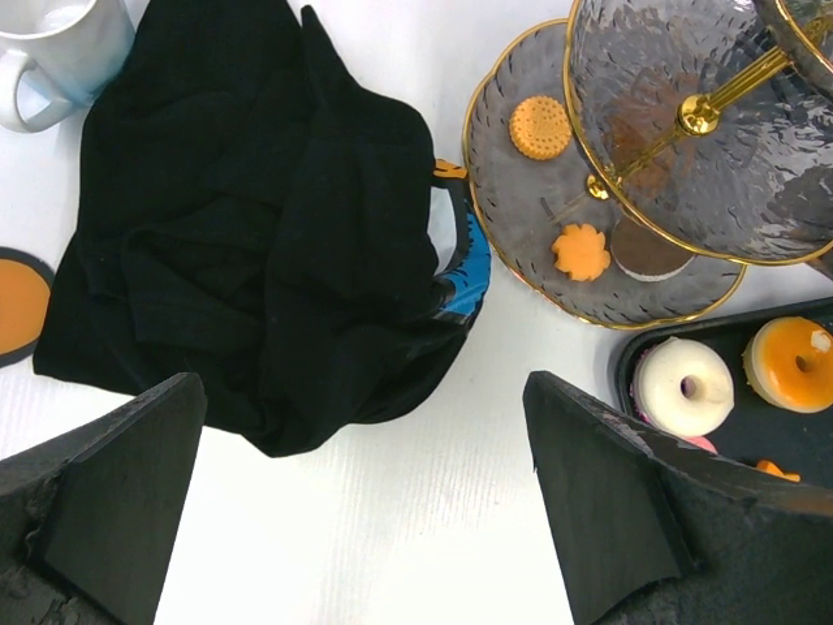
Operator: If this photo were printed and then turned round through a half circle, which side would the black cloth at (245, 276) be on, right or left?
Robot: right
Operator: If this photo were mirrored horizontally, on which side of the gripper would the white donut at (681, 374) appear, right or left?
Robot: left
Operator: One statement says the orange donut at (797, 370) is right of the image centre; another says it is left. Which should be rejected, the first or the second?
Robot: the second
